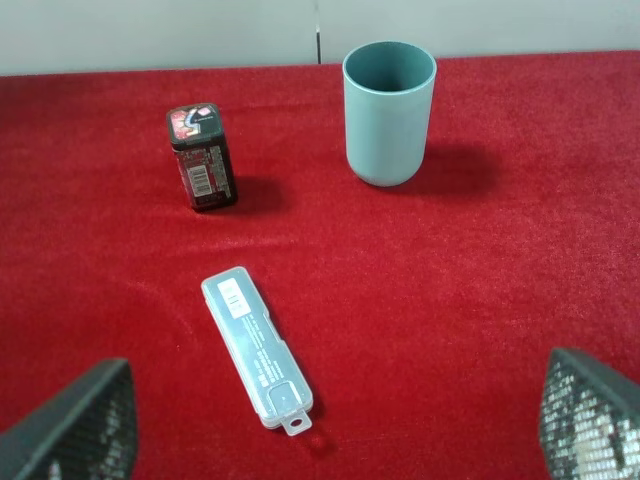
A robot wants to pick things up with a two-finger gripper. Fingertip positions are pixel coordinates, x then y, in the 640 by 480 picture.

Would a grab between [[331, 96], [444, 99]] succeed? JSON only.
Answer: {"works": true}

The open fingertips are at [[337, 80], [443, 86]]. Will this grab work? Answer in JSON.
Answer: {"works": true}

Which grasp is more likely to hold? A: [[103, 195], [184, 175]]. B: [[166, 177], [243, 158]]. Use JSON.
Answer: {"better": "B", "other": "finger_hits_object"}

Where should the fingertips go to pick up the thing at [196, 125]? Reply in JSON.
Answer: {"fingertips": [[162, 158], [240, 144]]}

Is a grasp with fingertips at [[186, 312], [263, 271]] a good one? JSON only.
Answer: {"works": false, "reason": "off_balance"}

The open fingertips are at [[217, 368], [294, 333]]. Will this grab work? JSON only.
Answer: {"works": true}

